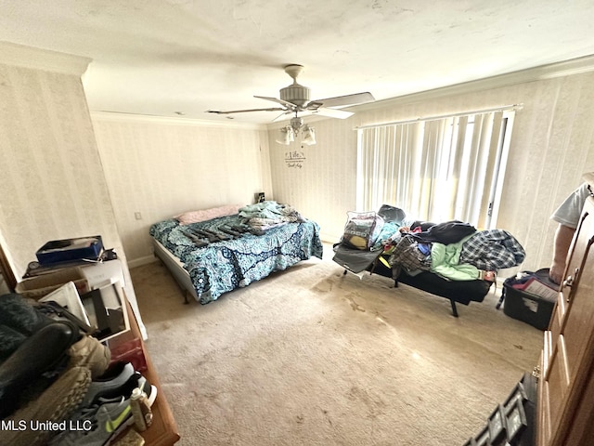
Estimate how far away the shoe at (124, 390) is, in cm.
80.1
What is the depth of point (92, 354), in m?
0.70
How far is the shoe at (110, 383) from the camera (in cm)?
77.9
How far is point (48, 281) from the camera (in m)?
1.13
